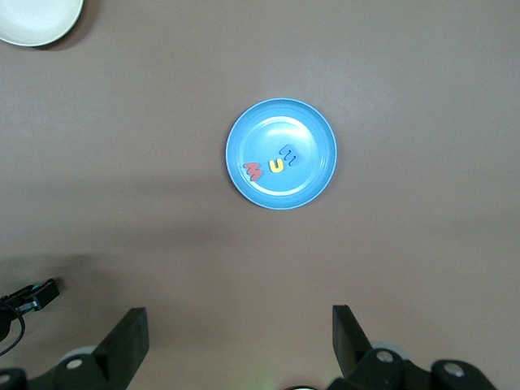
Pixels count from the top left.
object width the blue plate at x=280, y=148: 0.198 m
